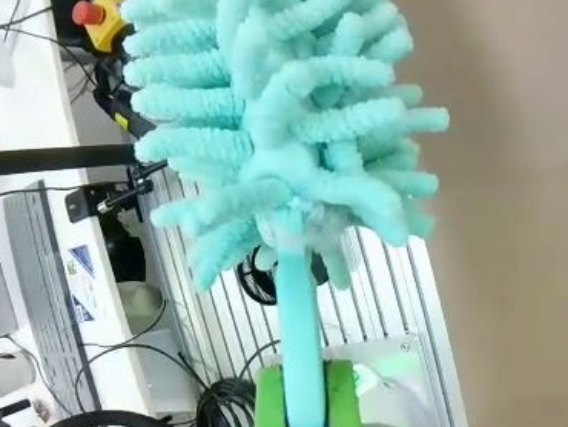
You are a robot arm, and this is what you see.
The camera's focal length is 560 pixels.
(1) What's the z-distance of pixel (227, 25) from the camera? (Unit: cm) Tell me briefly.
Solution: Measured from the camera, pixel (227, 25) is 11.8cm away.
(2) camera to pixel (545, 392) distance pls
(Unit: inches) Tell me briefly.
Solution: The distance between the lens and pixel (545, 392) is 17.6in.
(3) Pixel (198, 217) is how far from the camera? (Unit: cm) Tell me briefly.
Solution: Pixel (198, 217) is at a depth of 12.2cm.
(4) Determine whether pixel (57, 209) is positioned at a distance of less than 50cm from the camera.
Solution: No.
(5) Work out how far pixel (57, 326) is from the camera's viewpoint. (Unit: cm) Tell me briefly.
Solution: Pixel (57, 326) is at a depth of 91.9cm.
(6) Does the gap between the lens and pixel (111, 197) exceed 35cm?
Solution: Yes.
